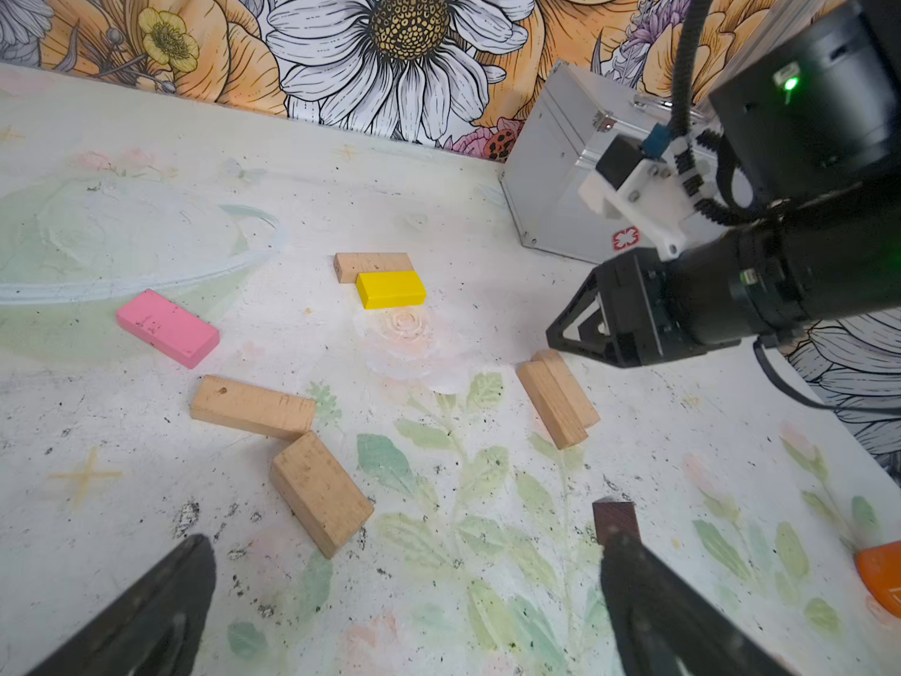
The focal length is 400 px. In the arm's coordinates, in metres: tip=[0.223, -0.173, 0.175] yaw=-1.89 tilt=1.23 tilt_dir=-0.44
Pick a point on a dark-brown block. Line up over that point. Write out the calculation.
Dark-brown block: pixel (614, 518)
Where the gripper would land: (307, 653)
Error right in the image ≈ 0.215 m
Error up in the image ≈ 0.079 m
Image right, in the arm's axes = (cos(yaw), sin(yaw)) = (cos(-1.89), sin(-1.89)) = (-0.314, -0.949)
Image up, in the arm's axes = (-sin(yaw), cos(yaw)) = (0.949, -0.314)
Move = error right × image right + error up × image up = 0.215 × (-0.314, -0.949) + 0.079 × (0.949, -0.314) = (0.007, -0.229) m
Goal = tip + move = (0.223, -0.173) + (0.007, -0.229) = (0.230, -0.402) m
Distance to move = √(0.007² + (-0.229)²) = 0.229 m
Lined up to begin with (within 0.02 m)? 0.229 ≥ 0.02, so no
